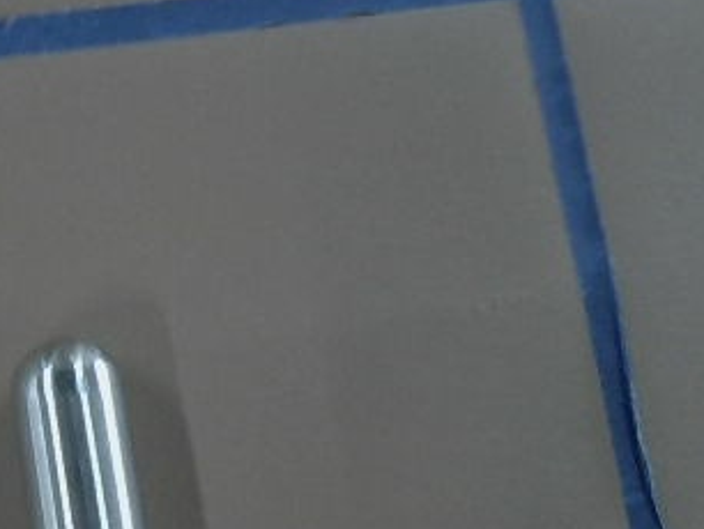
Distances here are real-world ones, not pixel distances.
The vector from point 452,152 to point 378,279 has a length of 4 cm.
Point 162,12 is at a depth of 26 cm.
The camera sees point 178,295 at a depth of 25 cm.
